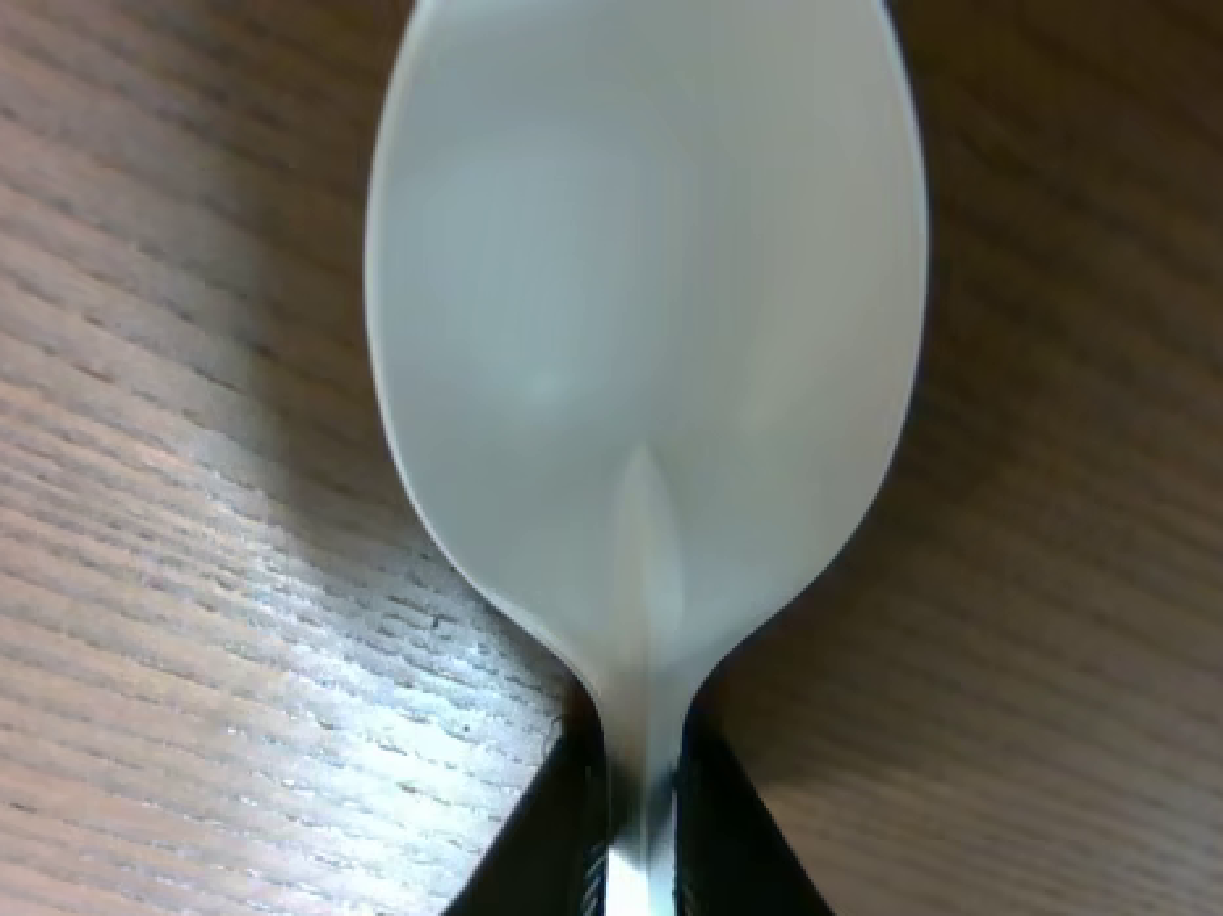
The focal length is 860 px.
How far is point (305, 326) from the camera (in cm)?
7.0
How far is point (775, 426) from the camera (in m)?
0.071
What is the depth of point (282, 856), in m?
0.106
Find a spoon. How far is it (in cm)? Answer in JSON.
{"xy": [644, 274], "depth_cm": 6.5}
